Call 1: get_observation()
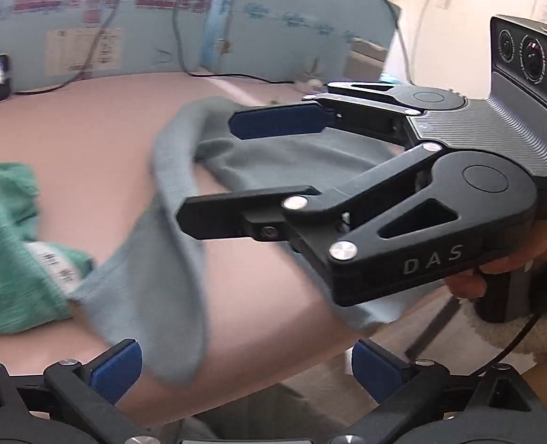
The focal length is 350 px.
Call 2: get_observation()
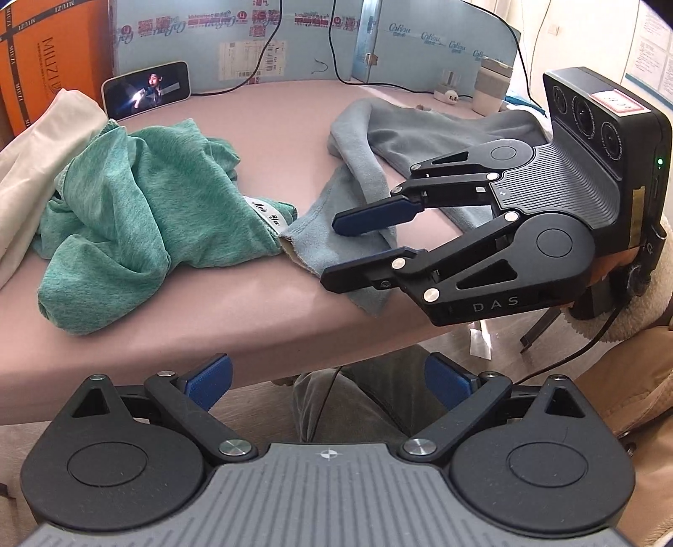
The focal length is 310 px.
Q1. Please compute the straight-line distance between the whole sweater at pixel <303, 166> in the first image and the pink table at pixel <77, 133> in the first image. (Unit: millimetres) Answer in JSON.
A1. {"estimate_mm": 245}

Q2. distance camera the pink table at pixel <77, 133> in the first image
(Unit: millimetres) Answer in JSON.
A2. {"estimate_mm": 327}

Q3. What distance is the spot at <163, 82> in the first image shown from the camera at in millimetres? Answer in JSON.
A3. {"estimate_mm": 537}

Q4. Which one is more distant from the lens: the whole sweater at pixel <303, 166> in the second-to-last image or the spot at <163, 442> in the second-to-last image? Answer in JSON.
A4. {"estimate": "whole sweater at pixel <303, 166> in the second-to-last image"}

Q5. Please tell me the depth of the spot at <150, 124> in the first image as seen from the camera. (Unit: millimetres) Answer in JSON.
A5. {"estimate_mm": 383}

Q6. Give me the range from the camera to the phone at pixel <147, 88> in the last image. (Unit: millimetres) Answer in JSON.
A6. {"estimate_mm": 364}

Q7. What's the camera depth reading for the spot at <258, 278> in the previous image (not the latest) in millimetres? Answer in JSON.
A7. {"estimate_mm": 218}

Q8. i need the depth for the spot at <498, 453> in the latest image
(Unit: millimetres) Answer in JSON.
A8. {"estimate_mm": 51}

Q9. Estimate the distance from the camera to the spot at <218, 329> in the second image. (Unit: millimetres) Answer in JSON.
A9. {"estimate_mm": 155}

